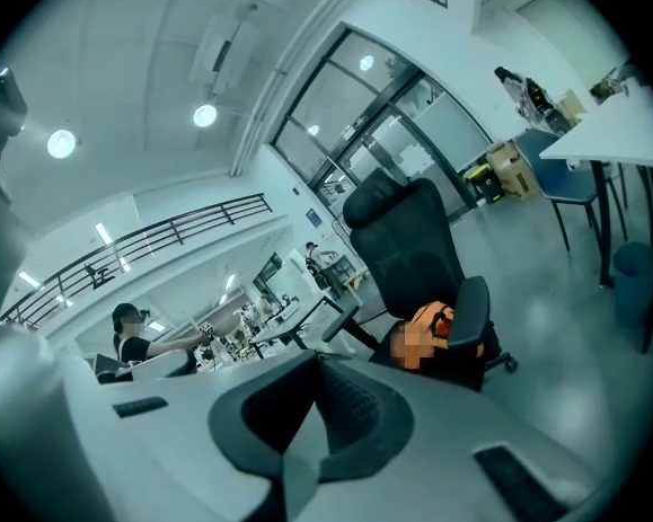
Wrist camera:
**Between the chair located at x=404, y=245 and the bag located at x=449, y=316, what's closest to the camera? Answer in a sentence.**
From the camera's viewpoint, the closer of the chair located at x=404, y=245 and the bag located at x=449, y=316 is the bag.

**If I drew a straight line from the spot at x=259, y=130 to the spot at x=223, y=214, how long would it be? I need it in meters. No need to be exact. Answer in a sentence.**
A string stretched from the spot at x=259, y=130 to the spot at x=223, y=214 would measure 2.41 m.

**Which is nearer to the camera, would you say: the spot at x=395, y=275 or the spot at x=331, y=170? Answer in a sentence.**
In this photo, of the spot at x=395, y=275 and the spot at x=331, y=170, the one closer to the camera is the spot at x=395, y=275.

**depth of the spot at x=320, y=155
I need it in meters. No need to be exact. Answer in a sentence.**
Seen from the camera, the spot at x=320, y=155 lies at a depth of 3.71 m.

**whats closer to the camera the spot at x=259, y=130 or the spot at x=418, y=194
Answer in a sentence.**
Comparing the spot at x=259, y=130 and the spot at x=418, y=194, the smaller distance from the camera belongs to the spot at x=418, y=194.

